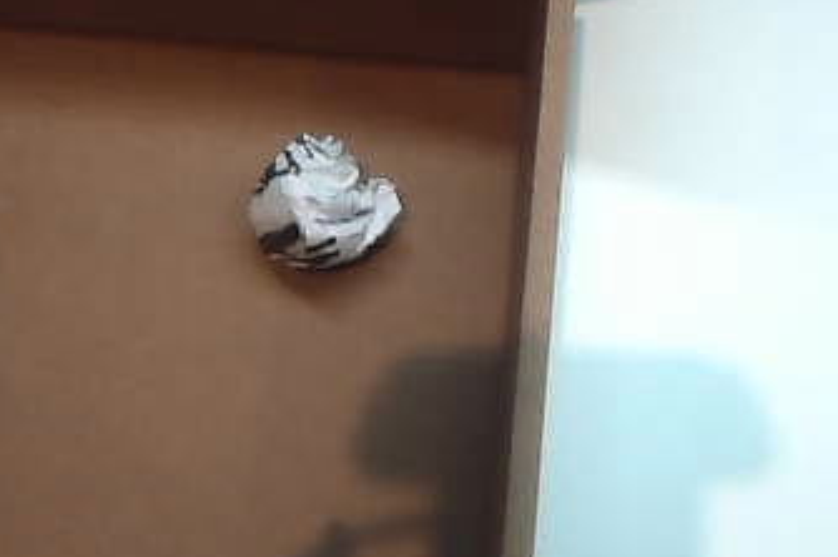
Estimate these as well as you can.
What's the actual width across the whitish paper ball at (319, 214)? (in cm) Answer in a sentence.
For the whitish paper ball at (319, 214), the width is 2.9cm.
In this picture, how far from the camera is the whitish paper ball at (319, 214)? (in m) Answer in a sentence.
Looking through the camera, the whitish paper ball at (319, 214) is about 0.245m away.
